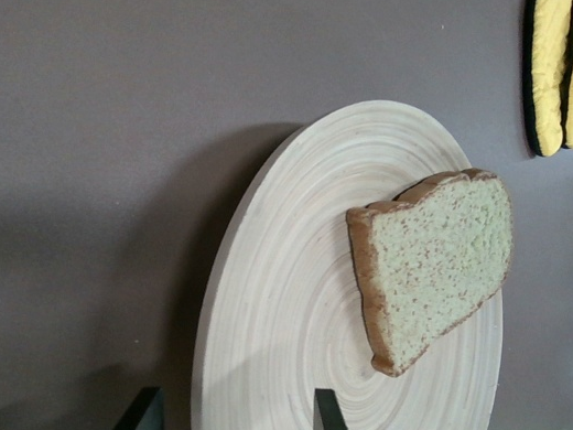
To avoid the bread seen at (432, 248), the gripper should sidestep left.
In the image, the plate seen at (280, 336) is, relative to the bread, on the left.
The plate seen at (280, 336) is the target; the vertical direction the bread needs to travel in the image is down.
